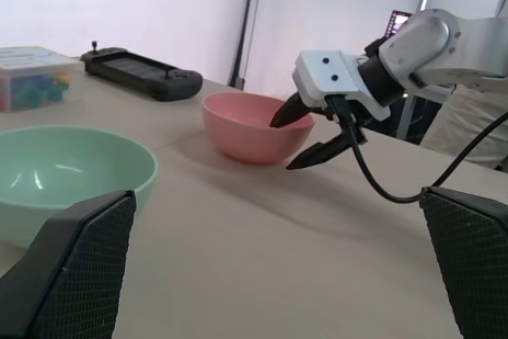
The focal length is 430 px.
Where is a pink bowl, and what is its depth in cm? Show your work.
Position in the image: (241, 144)
Edge pixels: (204, 120), (306, 138)
Apparent size = sqrt((306 - 204)**2 + (138 - 120)**2) = 104 px
Physical size ~ 11.5 cm
Depth = focal length * physical size / apparent size = 430 * 11.5 / 104 = 47.5 cm
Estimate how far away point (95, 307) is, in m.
0.076
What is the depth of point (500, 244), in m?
0.072
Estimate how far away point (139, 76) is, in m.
0.690
